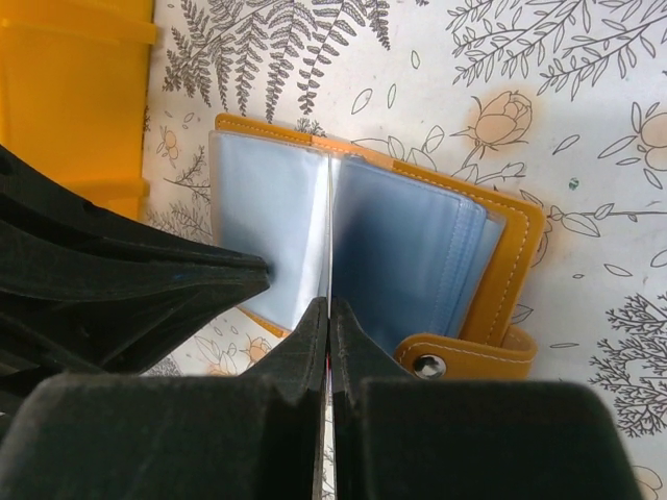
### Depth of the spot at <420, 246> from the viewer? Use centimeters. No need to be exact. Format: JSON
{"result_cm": 15}

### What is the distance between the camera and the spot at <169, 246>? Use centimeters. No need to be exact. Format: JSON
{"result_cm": 17}

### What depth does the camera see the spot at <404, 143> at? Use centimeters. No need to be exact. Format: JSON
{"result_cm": 16}

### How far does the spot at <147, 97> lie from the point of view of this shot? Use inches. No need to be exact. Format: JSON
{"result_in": 9}

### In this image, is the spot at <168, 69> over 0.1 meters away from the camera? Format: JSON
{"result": true}

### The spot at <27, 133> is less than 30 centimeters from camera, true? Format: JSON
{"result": true}

